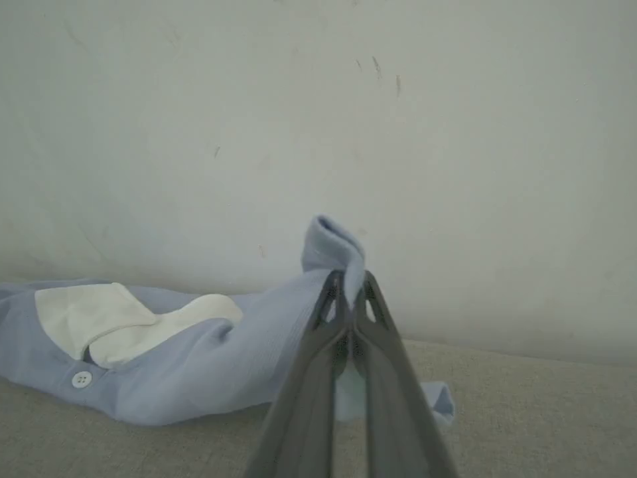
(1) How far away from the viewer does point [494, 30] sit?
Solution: Approximately 0.244 m.
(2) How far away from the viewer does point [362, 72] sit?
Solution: Approximately 0.285 m.
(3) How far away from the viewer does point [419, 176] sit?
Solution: Approximately 0.331 m.
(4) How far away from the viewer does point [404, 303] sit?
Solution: Approximately 0.441 m.
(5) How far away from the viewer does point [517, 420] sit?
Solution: Approximately 0.238 m.
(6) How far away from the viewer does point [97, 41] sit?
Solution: Approximately 0.317 m.
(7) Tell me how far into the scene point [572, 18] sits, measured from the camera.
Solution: Approximately 0.226 m.
